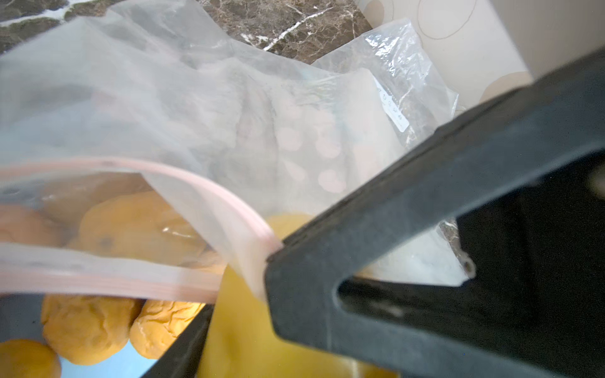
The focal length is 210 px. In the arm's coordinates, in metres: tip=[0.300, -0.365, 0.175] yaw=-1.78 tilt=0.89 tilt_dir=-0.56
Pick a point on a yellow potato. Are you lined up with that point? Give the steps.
Yellow potato: at (87, 323)
Going straight down, the gripper lands at: (244, 287)
Gap right in the image ≈ -0.112 m
Gap up in the image ≈ -0.016 m
Image right, in the arm's axes = (cos(yaw), sin(yaw)) = (cos(-1.78), sin(-1.78)) = (-0.208, -0.978)
Image up, in the arm's axes = (-sin(yaw), cos(yaw)) = (0.978, -0.208)
Move = gap right · image right + gap up · image up = -0.112 · (-0.208, -0.978) + (-0.016) · (0.978, -0.208) = (0.008, 0.113) m
Target = tip + move = (0.300, -0.365) + (0.008, 0.113) = (0.308, -0.252) m
Length of the move = √(0.008² + 0.113²) = 0.113 m
Lined up (within 0.02 m)? 0.113 ≥ 0.02, so no
